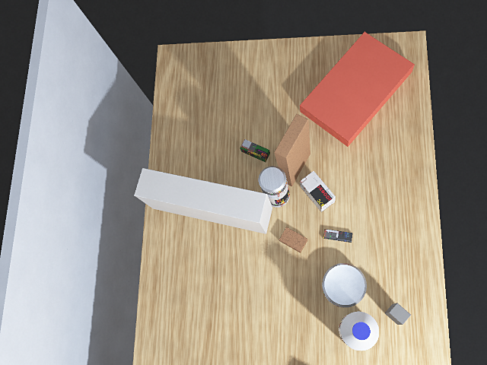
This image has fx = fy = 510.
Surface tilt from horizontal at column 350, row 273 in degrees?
0

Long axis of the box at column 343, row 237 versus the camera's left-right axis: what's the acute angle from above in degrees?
10

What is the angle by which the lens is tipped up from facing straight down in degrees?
18

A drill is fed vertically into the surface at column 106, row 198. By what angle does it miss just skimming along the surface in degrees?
0

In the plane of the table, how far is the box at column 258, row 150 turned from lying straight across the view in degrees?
27

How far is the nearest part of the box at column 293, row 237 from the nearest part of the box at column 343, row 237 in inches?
1.2

